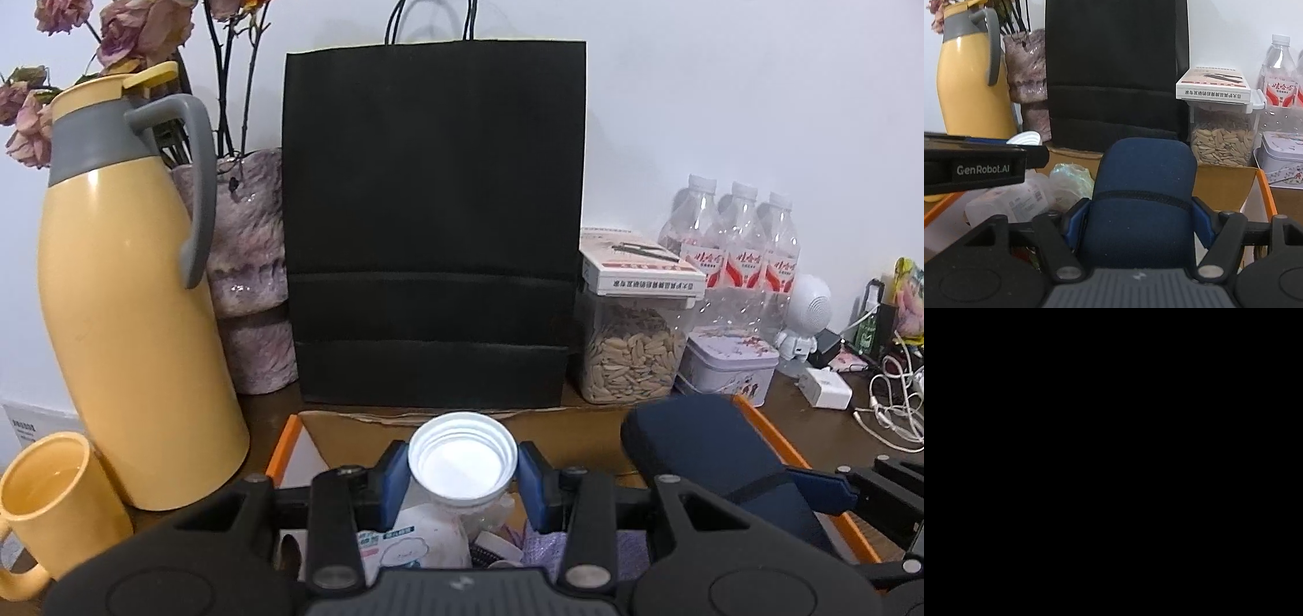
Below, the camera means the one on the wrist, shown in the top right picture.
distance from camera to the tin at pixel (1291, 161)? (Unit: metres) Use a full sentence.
From the lens, the tin at pixel (1291, 161) is about 0.280 m away.
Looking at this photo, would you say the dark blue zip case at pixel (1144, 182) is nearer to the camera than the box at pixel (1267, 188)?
yes
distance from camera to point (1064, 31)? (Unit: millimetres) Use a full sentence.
The range from the camera to point (1064, 31) is 383 mm.
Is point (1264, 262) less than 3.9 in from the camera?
yes
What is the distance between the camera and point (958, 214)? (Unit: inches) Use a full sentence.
The estimated depth of point (958, 214) from the camera is 9.3 in.
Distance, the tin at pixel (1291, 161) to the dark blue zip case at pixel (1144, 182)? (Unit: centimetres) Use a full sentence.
distance from the tin at pixel (1291, 161) to the dark blue zip case at pixel (1144, 182) is roughly 27.9 cm
